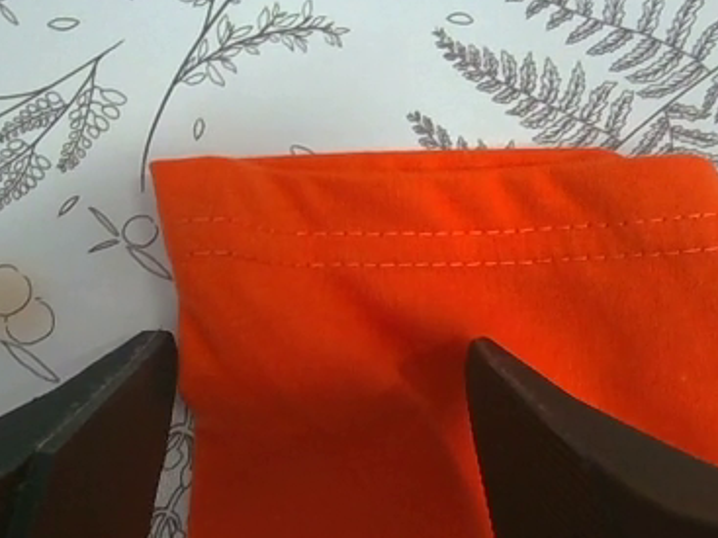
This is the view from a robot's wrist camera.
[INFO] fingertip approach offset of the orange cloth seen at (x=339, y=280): 1.2 centimetres
